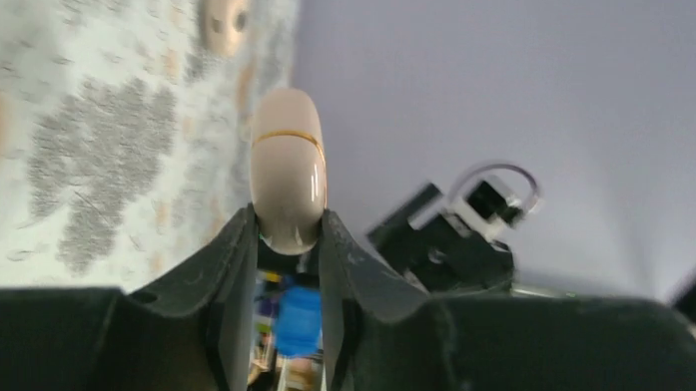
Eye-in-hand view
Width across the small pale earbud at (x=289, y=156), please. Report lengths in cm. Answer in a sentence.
The physical width of the small pale earbud at (x=289, y=156) comes out to 2 centimetres.
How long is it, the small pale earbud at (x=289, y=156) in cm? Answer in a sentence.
The true length of the small pale earbud at (x=289, y=156), not its pixel size, is 5 centimetres.
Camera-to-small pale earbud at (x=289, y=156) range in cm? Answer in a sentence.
The z-distance from the camera to the small pale earbud at (x=289, y=156) is 12 centimetres.
